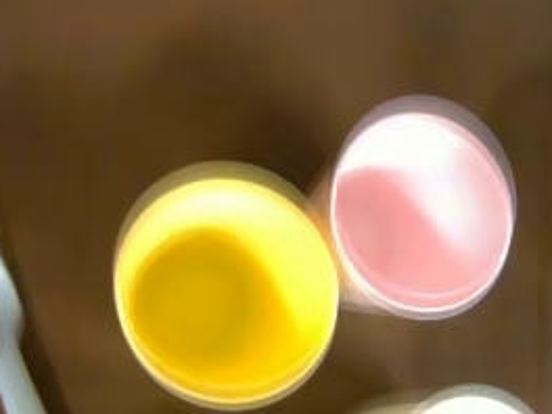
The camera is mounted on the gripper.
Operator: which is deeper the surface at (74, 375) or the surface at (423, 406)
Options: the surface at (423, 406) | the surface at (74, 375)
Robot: the surface at (74, 375)
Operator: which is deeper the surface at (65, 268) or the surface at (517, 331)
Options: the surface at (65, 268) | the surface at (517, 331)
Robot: the surface at (517, 331)
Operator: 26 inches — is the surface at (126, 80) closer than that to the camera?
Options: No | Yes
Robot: Yes
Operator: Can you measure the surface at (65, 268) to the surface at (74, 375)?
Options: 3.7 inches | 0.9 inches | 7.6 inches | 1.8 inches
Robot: 1.8 inches
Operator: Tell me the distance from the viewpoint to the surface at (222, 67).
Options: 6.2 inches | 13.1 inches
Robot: 13.1 inches
